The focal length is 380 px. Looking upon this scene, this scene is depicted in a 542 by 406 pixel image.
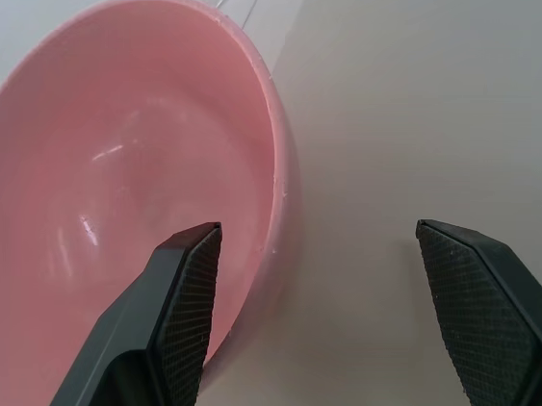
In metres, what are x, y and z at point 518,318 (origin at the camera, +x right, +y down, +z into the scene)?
(0.041, 0.019, 0.061)

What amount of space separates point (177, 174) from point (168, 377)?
105 mm

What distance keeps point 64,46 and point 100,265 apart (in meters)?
0.09

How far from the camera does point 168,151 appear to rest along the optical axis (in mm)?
162

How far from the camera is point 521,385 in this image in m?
0.06

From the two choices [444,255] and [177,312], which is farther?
[444,255]

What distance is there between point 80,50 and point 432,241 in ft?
0.44

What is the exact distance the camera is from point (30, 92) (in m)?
0.15

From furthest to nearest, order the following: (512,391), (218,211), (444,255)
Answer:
(218,211) > (444,255) > (512,391)

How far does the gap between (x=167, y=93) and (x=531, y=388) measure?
0.14 meters

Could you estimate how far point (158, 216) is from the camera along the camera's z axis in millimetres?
158

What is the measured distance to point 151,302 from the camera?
0.07m

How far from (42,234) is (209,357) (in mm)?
98

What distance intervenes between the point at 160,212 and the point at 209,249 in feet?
0.25

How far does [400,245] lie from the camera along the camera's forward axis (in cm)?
11.6

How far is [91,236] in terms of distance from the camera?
16.3 centimetres

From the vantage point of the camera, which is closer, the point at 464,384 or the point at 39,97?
the point at 464,384

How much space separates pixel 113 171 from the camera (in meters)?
0.17

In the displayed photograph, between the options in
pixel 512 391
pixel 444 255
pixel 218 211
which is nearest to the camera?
pixel 512 391

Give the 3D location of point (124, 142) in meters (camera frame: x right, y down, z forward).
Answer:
(-0.063, -0.026, 0.167)

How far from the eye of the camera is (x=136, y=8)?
117 millimetres

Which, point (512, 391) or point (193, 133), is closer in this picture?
point (512, 391)

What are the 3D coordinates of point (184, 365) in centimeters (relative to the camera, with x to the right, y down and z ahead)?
(-1.6, 3.0, 7.1)
